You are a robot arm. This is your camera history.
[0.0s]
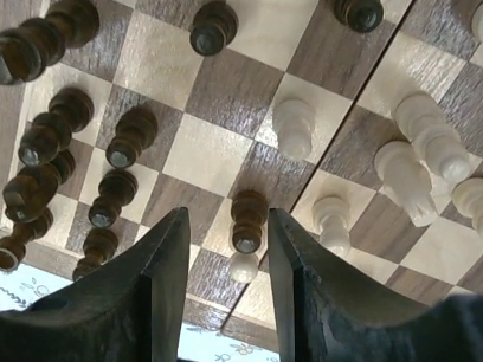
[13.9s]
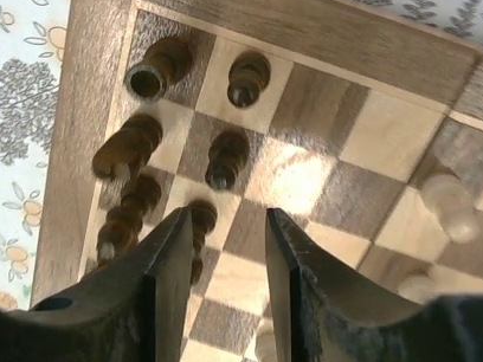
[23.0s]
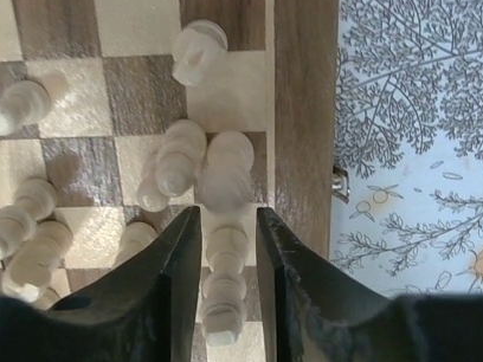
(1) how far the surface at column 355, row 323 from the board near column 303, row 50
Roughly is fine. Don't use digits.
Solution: Fourteen centimetres
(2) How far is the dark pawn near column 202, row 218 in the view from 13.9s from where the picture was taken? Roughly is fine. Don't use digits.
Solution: Twenty centimetres
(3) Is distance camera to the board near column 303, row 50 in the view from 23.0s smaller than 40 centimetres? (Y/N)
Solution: Y
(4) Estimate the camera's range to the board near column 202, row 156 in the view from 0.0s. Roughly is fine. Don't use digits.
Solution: Nineteen centimetres
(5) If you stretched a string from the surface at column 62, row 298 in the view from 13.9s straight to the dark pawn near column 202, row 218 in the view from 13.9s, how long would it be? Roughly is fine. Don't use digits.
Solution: Twelve centimetres
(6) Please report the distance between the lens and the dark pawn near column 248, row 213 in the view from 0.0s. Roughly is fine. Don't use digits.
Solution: Nineteen centimetres
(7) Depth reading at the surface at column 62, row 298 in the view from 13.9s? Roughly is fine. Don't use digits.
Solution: Eight centimetres
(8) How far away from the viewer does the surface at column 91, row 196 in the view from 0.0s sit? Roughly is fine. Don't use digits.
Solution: Twenty-one centimetres
